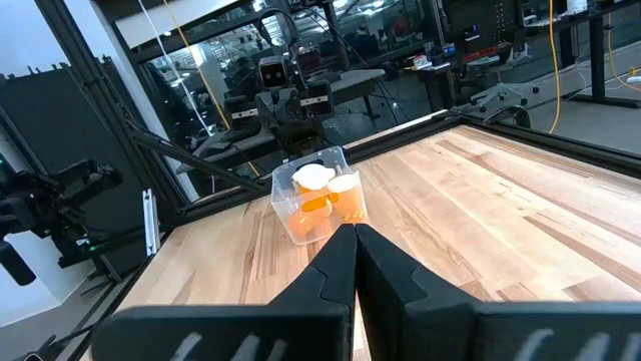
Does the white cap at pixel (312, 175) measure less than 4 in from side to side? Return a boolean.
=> true
